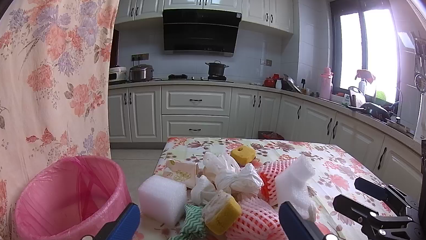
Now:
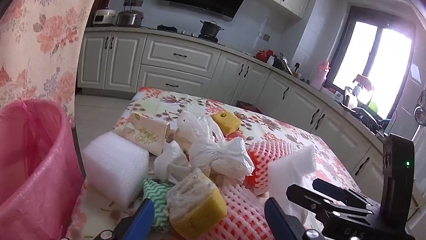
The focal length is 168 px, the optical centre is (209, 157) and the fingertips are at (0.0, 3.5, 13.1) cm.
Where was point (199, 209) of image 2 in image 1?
[222, 211]
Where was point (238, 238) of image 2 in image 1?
[252, 228]
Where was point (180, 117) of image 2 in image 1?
[205, 157]
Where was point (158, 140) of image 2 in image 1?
[191, 177]
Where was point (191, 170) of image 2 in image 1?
[217, 192]
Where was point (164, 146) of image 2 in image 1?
[196, 180]
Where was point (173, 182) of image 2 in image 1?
[206, 203]
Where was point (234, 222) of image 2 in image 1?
[248, 218]
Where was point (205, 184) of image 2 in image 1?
[224, 196]
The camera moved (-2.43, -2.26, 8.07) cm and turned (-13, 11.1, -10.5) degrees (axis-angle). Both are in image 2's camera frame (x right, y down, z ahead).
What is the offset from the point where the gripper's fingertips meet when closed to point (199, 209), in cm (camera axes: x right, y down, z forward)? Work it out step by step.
In image 1: (222, 211)
Lens distortion: small
Without the rotation = (222, 211) rotated by (13, -11.1, 10.5) degrees = (183, 170)
Shift in y = 170 - 209 = -39 px
Pixels from centre = 170 - 157 = 13 px
Depth = (focal length * move down - pixels from centre * move ahead) / shift = (168 * (-2.26) - 13 * 8.07) / (-39) = (-379.68 - 104.91) / (-39) = -484.59 / (-39) = 12.4 cm
Right of the camera ≈ -0.8 cm
Down from the camera ≈ 4.0 cm
From the fingertips = (right, down, depth) - fingertips = (-0.8, 4.0, 12.4) - (0.0, 3.5, 13.1) = (-0.8, 0.5, -0.7) cm
Between the fingers? yes
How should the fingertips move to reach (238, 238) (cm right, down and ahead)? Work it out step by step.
In image 1: (252, 228)
Lens distortion: small
Without the rotation = (252, 228) rotated by (13, -11.1, 10.5) degrees = (208, 188)
Shift in y = 188 - 238 = -50 px
Pixels from centre = 188 - 157 = 31 px
Depth = (focal length * move down - pixels from centre * move ahead) / shift = (168 * (-2.26) - 31 * 8.07) / (-50) = (-379.68 - 250.17) / (-50) = -629.85 / (-50) = 12.6 cm
Right of the camera ≈ 2.4 cm
Down from the camera ≈ 6.7 cm
From the fingertips = (right, down, depth) - fingertips = (2.4, 6.7, 12.6) - (0.0, 3.5, 13.1) = (2.4, 3.2, -0.5) cm
Between the fingers? no
